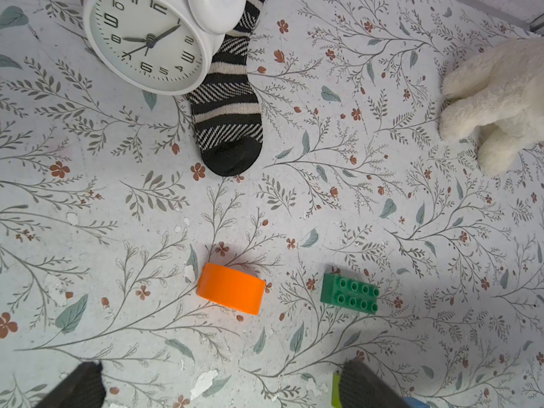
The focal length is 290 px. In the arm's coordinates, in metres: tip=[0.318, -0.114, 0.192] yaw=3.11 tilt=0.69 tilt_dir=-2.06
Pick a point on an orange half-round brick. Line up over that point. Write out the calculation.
Orange half-round brick: pixel (231, 288)
Going straight down, the gripper lands at: (162, 300)
Error right in the picture ≈ 0.058 m
Error up in the picture ≈ 0.010 m
Picture right, in the arm's axes = (cos(yaw), sin(yaw)) = (cos(3.11), sin(3.11)) = (-1.000, 0.032)
Picture up, in the arm's axes = (-sin(yaw), cos(yaw)) = (-0.032, -1.000)
Move = error right × picture right + error up × picture up = 0.058 × (-1.000, 0.032) + 0.010 × (-0.032, -1.000) = (-0.058, -0.008) m
New position = tip + move = (0.318, -0.114) + (-0.058, -0.008) = (0.260, -0.122) m
Length of the move = √((-0.058)² + (-0.008)²) = 0.059 m
Lined up before moving (within 0.02 m)? 0.059 ≥ 0.02, so no
